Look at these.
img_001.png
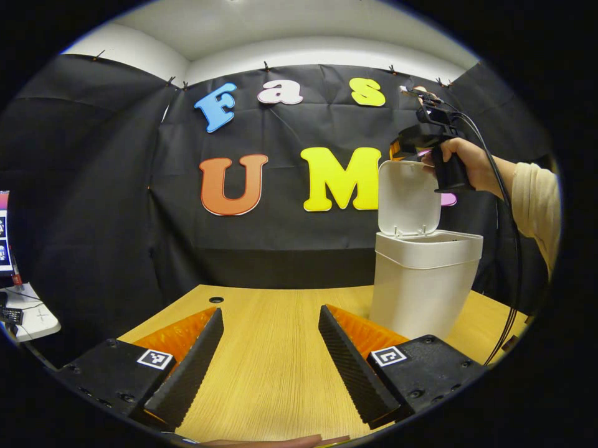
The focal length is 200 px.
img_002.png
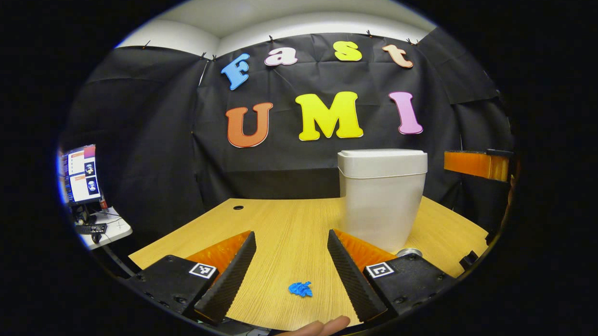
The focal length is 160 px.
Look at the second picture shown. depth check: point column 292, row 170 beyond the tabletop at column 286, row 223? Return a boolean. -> True
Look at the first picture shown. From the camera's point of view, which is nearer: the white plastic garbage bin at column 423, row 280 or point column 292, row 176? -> Of the white plastic garbage bin at column 423, row 280 and point column 292, row 176, the camera is closer to the white plastic garbage bin at column 423, row 280.
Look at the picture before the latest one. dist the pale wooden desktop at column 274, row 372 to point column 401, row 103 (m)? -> Straight-line distance, the pale wooden desktop at column 274, row 372 to point column 401, row 103: 1.272 metres.
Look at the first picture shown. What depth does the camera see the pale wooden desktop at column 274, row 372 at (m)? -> The range from the camera to the pale wooden desktop at column 274, row 372 is 0.263 metres.
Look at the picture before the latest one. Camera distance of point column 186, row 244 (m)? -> The photo places point column 186, row 244 at a depth of 0.693 metres.
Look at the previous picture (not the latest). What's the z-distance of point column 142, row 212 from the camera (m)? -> The camera is separated from point column 142, row 212 by 0.610 metres.
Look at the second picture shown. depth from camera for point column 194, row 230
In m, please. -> The camera is separated from point column 194, row 230 by 0.420 metres.
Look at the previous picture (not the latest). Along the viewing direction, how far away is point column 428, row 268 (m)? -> The z-distance from the camera to point column 428, row 268 is 0.244 metres.
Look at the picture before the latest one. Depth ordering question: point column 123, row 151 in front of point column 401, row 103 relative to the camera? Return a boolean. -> True
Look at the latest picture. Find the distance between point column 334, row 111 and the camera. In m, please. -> The camera is separated from point column 334, row 111 by 0.739 metres.
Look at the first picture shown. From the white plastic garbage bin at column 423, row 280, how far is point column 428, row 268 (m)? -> Going straight from the white plastic garbage bin at column 423, row 280 to point column 428, row 268 covers 0.022 metres.
